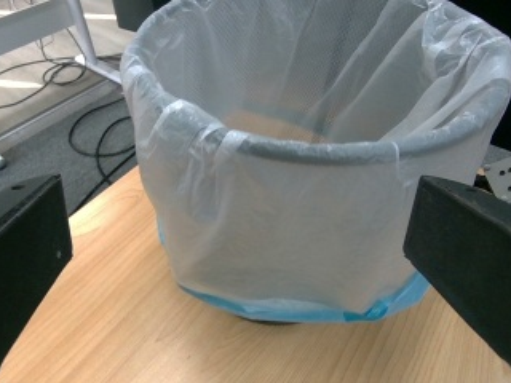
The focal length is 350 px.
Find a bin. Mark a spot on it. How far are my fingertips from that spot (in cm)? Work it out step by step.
Where the fingertips would meet: pixel (246, 197), depth ≈ 11.2 cm
Bin: pixel (356, 150), depth ≈ 15.2 cm
Ahead = object depth − fingertip depth = 15.2 − 11.2 = 4.0 cm
Right of the fingertips ≈ 5.2 cm
Down from the fingertips ≈ -2.0 cm
Total distance = √(ahead² + right² + down²) = √(4.0² + 5.2² + (-2.0)²) = 6.9 cm
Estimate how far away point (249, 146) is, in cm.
15.9
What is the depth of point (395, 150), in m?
0.152
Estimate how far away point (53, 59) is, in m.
2.040
